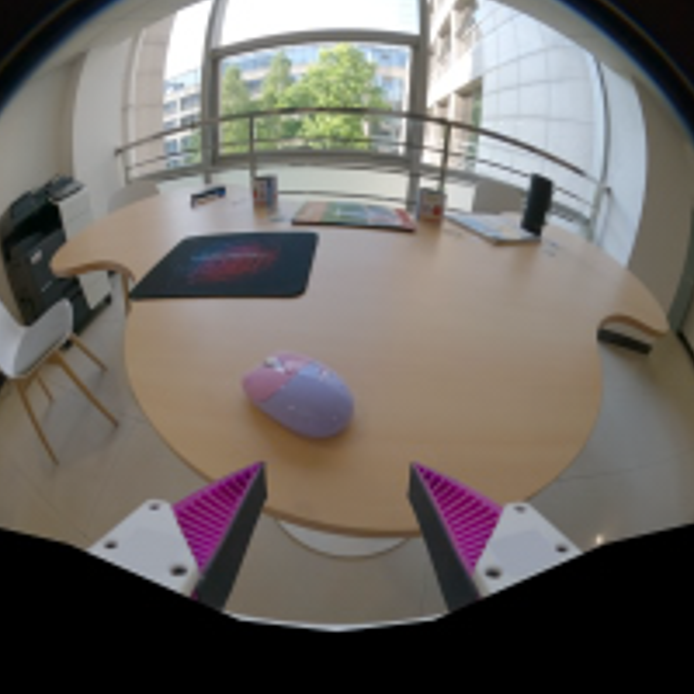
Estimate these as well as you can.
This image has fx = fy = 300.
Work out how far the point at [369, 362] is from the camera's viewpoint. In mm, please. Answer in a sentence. The point at [369, 362] appears at a camera distance of 311 mm.
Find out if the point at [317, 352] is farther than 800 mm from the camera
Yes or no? no
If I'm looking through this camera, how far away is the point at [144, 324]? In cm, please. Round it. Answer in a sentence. Measured from the camera, the point at [144, 324] is 34 cm away.
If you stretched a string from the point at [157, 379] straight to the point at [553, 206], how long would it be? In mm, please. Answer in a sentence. Measured in 3D, the distance from the point at [157, 379] to the point at [553, 206] is 2599 mm.
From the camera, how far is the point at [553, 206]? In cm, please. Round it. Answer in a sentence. In this image, the depth of the point at [553, 206] is roughly 175 cm.
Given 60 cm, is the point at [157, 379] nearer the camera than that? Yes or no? yes
